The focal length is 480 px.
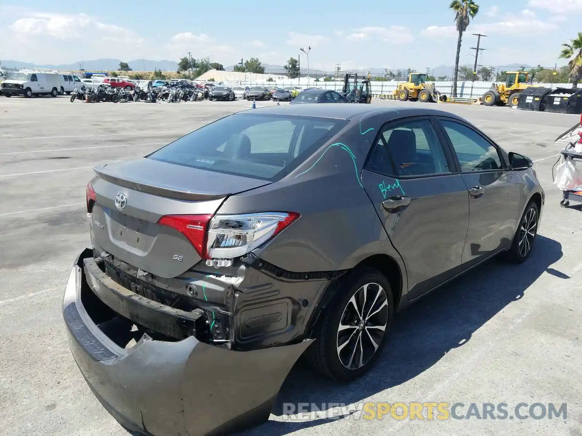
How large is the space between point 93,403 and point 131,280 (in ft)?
2.76

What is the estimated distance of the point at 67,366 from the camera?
3.24m

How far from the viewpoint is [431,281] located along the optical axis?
12.0ft

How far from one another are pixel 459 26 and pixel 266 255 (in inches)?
2383

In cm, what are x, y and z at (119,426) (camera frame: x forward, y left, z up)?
(269, 97, -118)

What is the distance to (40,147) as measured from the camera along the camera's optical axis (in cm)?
1323

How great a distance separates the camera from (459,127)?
4.19 metres

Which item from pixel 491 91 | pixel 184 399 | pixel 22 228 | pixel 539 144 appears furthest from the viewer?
pixel 491 91

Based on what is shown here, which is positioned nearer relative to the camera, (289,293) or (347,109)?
(289,293)

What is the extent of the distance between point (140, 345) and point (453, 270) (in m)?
2.63

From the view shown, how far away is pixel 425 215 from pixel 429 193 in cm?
18

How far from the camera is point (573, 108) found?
3344cm

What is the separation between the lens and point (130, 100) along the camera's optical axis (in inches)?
1547

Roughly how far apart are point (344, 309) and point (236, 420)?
87 centimetres

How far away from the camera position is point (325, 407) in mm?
2871

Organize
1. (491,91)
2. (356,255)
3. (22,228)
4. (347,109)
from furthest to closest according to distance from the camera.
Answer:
(491,91)
(22,228)
(347,109)
(356,255)

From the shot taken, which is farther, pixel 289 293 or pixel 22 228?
pixel 22 228

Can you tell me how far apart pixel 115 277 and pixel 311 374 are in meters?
1.43

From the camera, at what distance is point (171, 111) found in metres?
29.4

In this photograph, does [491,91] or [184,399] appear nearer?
[184,399]

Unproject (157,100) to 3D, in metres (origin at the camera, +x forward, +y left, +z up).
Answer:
(41.84, 11.75, 10.32)

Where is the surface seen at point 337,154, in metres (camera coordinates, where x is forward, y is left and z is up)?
(2.96, -0.29, 0.39)

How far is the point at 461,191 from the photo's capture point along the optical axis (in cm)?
378
